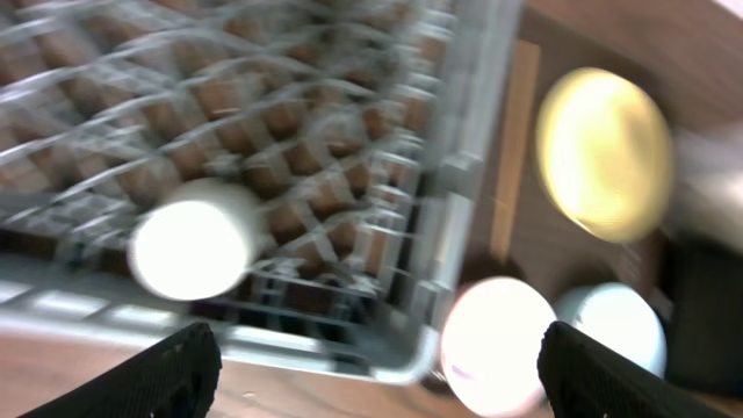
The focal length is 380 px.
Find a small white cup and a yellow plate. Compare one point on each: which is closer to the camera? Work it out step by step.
Small white cup: pixel (197, 242), depth: about 20.6 cm
Yellow plate: pixel (605, 158), depth: about 44.1 cm
Comparison: 20.6 < 44.1
Closer: small white cup
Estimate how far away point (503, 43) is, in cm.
28.3
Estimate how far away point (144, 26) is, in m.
0.282
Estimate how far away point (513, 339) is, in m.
0.375
